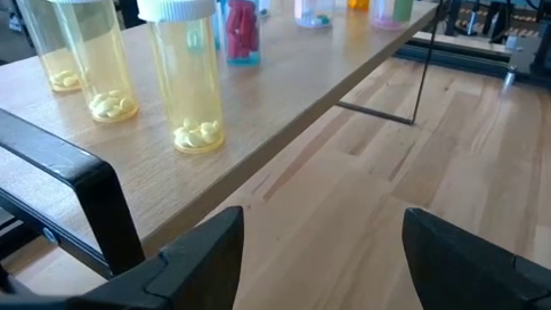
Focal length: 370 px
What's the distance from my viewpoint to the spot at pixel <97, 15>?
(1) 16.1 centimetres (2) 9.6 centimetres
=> (1)
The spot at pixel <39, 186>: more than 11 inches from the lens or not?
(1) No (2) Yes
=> (1)
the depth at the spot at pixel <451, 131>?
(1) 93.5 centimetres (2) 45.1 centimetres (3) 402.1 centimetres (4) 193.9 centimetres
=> (2)
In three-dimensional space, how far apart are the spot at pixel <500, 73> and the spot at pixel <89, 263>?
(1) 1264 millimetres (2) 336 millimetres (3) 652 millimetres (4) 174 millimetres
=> (3)
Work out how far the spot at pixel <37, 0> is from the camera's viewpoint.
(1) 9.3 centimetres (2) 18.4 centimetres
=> (2)
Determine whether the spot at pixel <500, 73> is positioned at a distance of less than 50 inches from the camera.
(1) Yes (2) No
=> (1)
